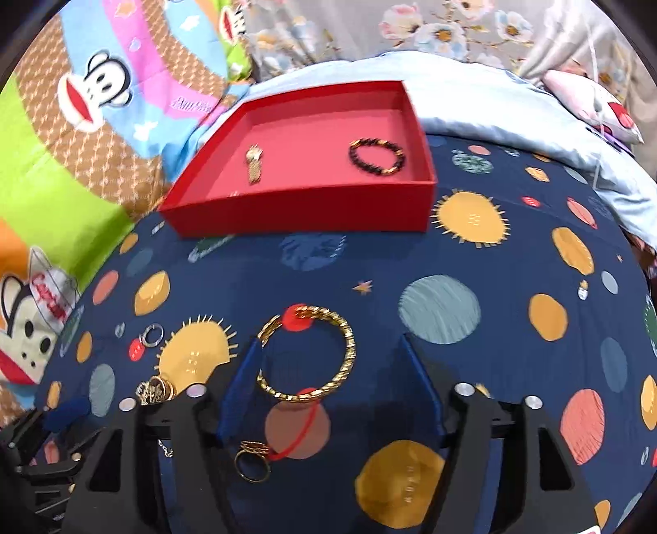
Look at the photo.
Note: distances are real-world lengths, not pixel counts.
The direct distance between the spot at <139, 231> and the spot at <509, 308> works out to 41.1 cm.
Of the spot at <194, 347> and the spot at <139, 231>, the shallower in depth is the spot at <194, 347>.
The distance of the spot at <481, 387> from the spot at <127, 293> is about 30.3 cm.
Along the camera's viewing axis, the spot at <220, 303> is 17.2 cm out.
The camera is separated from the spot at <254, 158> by 27.8 cm.
